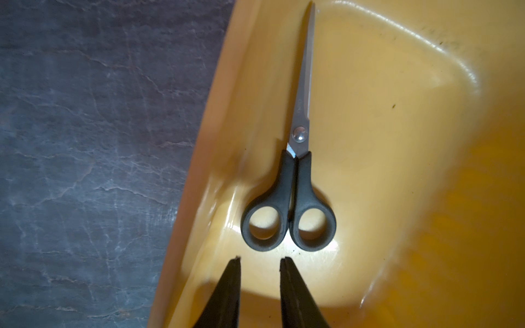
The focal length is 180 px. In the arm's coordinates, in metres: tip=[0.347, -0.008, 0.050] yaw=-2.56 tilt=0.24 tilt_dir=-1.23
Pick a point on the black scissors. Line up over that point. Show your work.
Black scissors: at (294, 172)
Spot straight below the gripper: (257, 226)
Gap right in the picture ≈ 0.023 m
Gap up in the picture ≈ 0.039 m
Picture right, in the arm's axes = (cos(yaw), sin(yaw)) = (cos(-2.56), sin(-2.56)) = (-0.836, -0.549)
Picture up, in the arm's axes = (-sin(yaw), cos(yaw)) = (0.549, -0.836)
Move = gap right * picture right + gap up * picture up = 0.023 * (-0.836, -0.549) + 0.039 * (0.549, -0.836) = (0.002, -0.045) m
Goal = tip + move = (0.347, -0.008) + (0.002, -0.045) = (0.349, -0.053) m
Length of the move = sqrt(0.002^2 + (-0.045)^2) = 0.045 m
Already lined up (within 0.02 m)? 0.045 >= 0.02, so no
